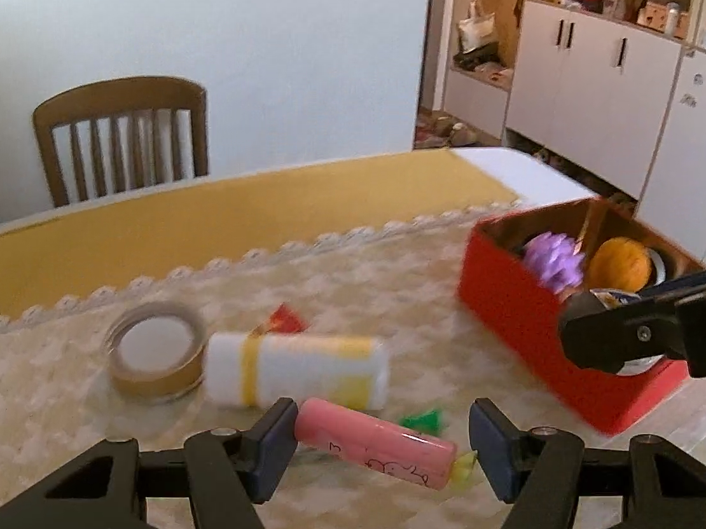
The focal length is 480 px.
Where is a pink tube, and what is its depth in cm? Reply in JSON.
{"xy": [373, 450], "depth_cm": 14.0}
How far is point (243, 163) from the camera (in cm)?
121.9
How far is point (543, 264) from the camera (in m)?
0.37
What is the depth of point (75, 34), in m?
0.79
